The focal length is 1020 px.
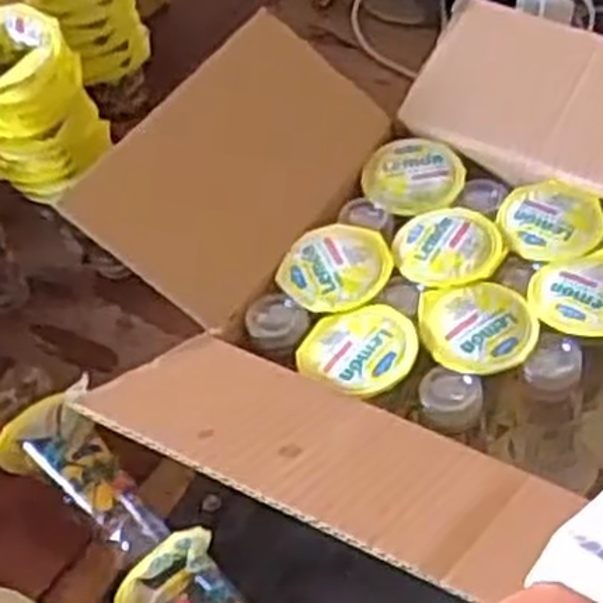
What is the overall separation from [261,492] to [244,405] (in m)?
0.082

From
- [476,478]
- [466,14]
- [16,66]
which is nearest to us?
[476,478]

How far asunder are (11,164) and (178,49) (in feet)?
1.416

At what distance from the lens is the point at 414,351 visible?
2.051 ft

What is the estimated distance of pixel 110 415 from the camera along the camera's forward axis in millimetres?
548

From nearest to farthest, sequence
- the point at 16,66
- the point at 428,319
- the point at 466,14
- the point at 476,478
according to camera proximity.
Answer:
the point at 476,478
the point at 428,319
the point at 16,66
the point at 466,14

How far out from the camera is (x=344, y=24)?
110.1 centimetres

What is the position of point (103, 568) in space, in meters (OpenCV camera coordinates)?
(-0.134, 0.181, 0.694)

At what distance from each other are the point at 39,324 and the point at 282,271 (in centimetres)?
25.9

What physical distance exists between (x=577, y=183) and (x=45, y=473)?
0.420 metres

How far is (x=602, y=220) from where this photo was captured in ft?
2.281

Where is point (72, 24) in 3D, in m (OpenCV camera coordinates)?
(-0.165, -0.200, 0.825)

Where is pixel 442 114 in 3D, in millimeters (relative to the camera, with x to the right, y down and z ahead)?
(106, -137, 775)

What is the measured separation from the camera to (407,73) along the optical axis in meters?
1.061

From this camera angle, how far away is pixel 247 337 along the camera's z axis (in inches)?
25.92

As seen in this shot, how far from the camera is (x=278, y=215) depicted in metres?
0.740

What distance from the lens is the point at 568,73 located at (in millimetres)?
766

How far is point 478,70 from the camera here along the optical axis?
78.3cm

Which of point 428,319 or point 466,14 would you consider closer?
point 428,319

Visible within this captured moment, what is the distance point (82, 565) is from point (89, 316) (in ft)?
0.769

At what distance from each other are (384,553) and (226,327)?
22.8 cm

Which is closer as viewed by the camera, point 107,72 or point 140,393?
point 140,393

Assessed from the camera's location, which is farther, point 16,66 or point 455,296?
point 16,66
